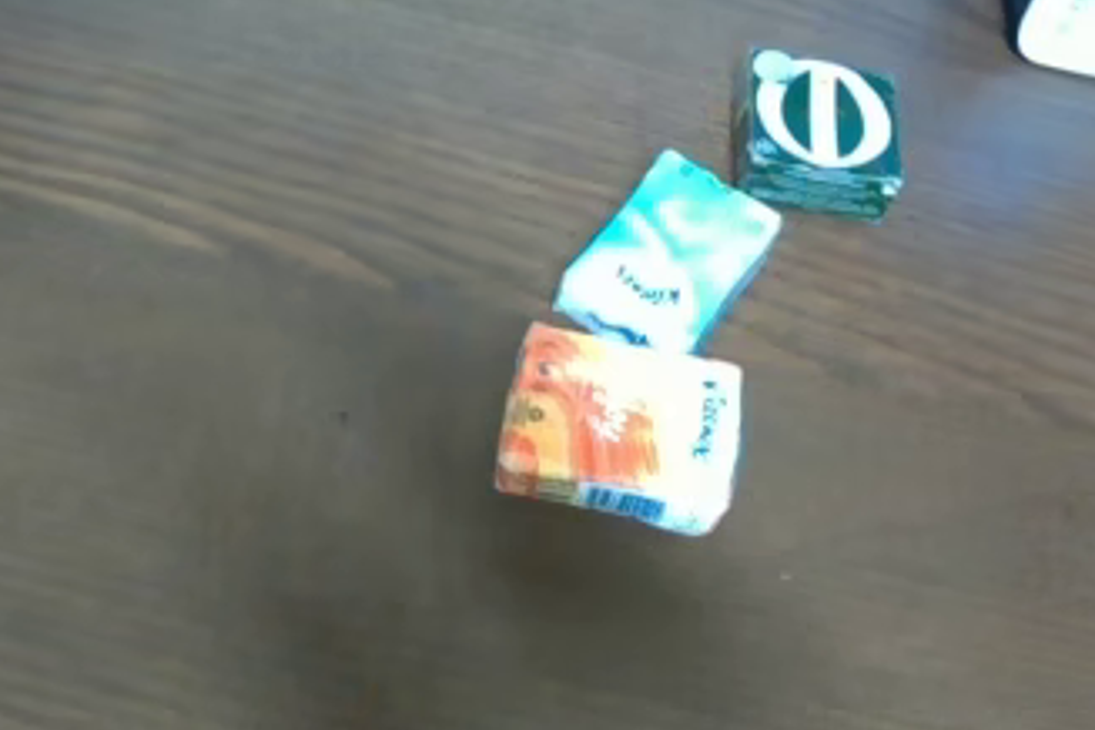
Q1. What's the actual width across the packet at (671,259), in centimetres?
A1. Around 4.8 cm across.

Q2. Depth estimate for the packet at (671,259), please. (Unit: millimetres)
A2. 378 mm from the camera.

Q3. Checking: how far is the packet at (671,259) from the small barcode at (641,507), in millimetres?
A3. Looks like 91 mm.

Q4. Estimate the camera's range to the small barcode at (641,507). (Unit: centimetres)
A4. Estimated at 34.7 cm.

